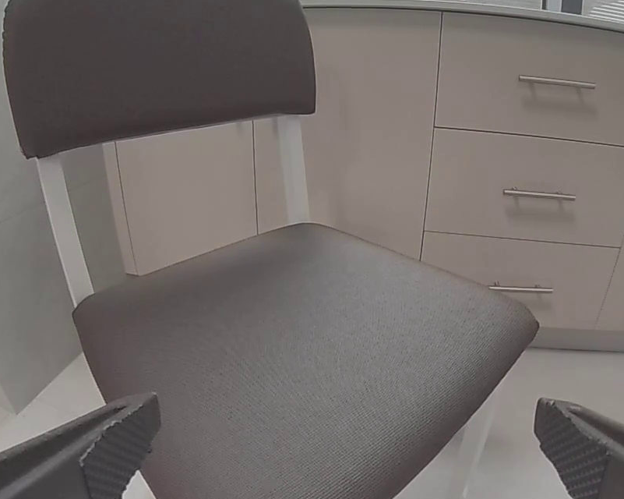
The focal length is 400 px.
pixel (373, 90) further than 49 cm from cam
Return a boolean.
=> true
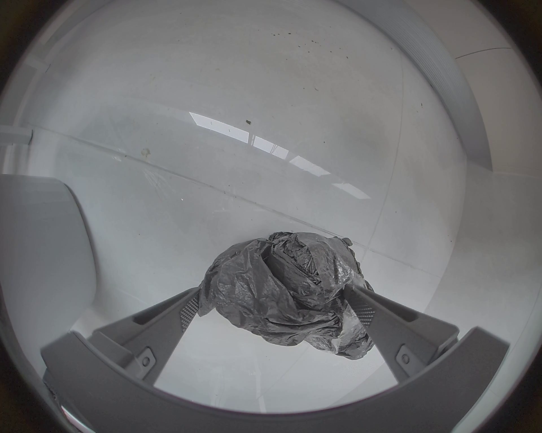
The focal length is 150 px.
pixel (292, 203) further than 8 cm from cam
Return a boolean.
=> true
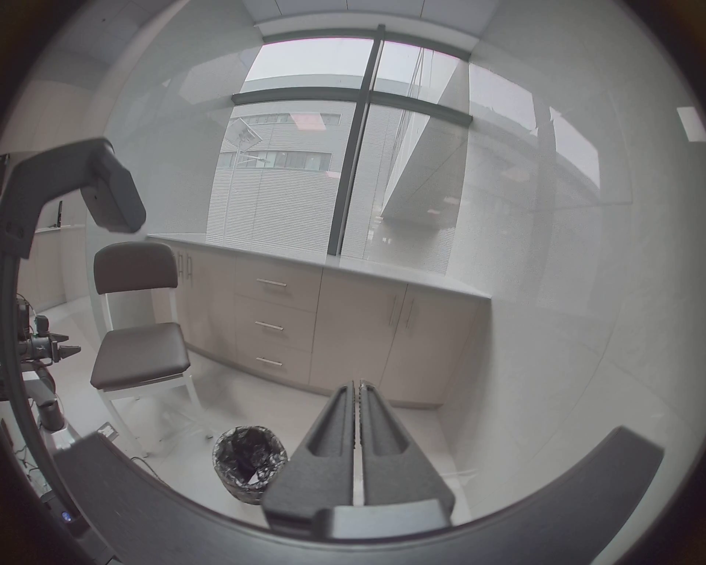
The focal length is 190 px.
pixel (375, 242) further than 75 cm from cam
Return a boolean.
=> true
